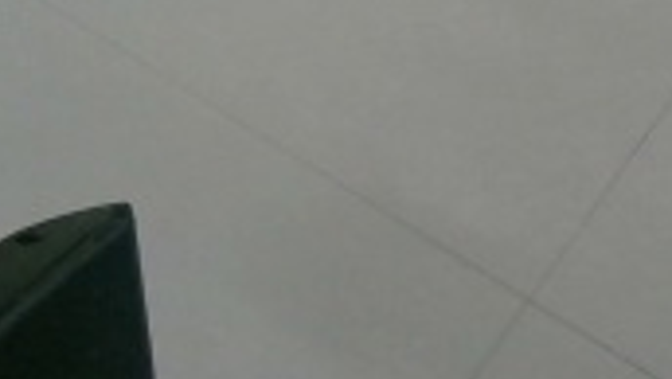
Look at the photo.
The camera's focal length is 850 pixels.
Depth of the spot at pixel (619, 169) from the viewer?
A) 19.3cm B) 38.1cm C) 149.5cm D) 75.5cm
-> A) 19.3cm
the depth at the spot at pixel (103, 130)?
A) 101.6cm B) 49.5cm C) 24.1cm D) 208.6cm
-> C) 24.1cm
distance from camera to the spot at pixel (560, 236)?
A) 9.9cm B) 18.9cm
-> B) 18.9cm
Distance of the spot at pixel (619, 169) relative to the spot at pixel (314, 353)?
A) 4.2cm B) 8.2cm
-> B) 8.2cm
Find the depth of the spot at pixel (314, 353).
A) 19.3cm B) 30.0cm
-> A) 19.3cm
Checking: how far is the spot at pixel (357, 162) from the spot at pixel (560, 236)?
A) 5.5cm B) 8.0cm
-> A) 5.5cm
